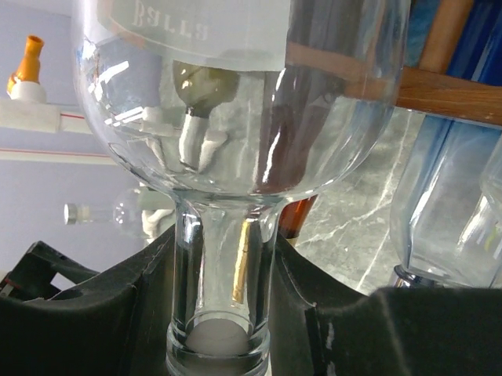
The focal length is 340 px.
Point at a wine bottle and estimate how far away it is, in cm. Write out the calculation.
Location: (207, 85)
Edges: (189, 168), (207, 67)
Size in the image = √((207 - 189)² + (168 - 67)²) = 103 px
Actual size ≈ 2.3 cm
Distance from the camera = focal length · actual size / size in the image = 340 · 2.3 / 103 = 7.6 cm
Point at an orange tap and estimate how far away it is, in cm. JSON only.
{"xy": [27, 74], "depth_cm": 44.3}
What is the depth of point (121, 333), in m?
0.064
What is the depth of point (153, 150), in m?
0.079
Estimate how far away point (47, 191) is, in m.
0.815
